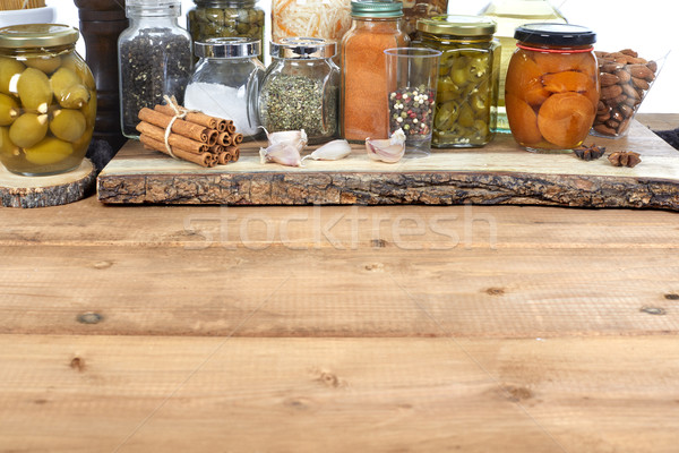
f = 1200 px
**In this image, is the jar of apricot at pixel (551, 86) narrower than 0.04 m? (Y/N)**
N

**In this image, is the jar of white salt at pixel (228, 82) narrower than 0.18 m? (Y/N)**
Y

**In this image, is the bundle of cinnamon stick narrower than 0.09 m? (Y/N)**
Y

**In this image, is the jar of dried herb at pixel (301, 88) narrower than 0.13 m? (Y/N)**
Y

